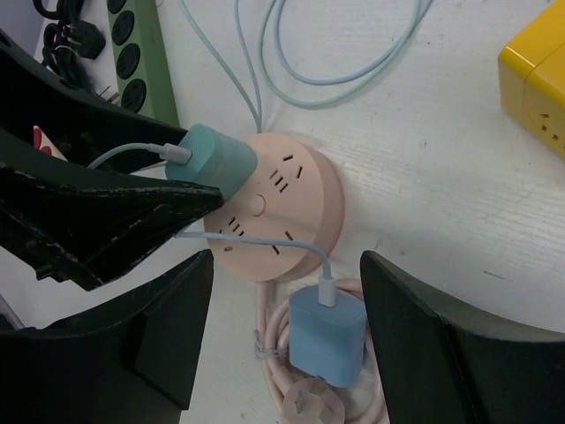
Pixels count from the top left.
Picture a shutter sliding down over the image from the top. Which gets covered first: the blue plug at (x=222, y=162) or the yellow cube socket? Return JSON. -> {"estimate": "the yellow cube socket"}
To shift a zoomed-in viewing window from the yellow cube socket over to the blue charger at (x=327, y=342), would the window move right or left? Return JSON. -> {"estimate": "left"}
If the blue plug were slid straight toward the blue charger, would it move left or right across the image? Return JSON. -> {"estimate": "right"}
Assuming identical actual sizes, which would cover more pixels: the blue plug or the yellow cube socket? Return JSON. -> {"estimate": "the yellow cube socket"}
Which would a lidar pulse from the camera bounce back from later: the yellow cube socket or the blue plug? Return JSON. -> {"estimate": "the blue plug"}
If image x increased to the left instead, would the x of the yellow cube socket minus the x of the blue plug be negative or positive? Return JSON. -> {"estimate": "negative"}
